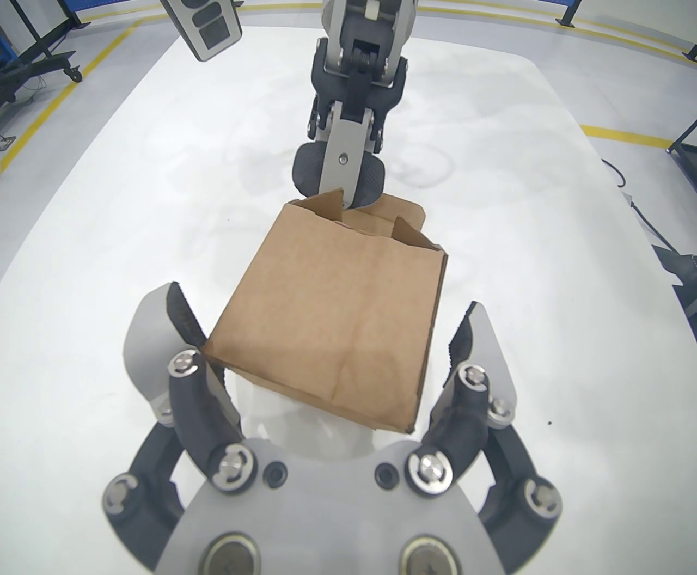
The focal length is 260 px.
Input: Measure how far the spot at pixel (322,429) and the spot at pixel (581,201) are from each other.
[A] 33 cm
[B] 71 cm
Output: [A] 33 cm
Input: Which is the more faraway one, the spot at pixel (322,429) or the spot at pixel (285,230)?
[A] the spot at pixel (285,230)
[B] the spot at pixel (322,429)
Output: [B] the spot at pixel (322,429)
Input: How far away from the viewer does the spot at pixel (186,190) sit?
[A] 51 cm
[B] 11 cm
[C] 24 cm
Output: [C] 24 cm
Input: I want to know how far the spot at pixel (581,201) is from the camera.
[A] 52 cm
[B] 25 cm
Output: [B] 25 cm
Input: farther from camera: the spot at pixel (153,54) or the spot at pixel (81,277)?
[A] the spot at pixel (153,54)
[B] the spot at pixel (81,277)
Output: [A] the spot at pixel (153,54)
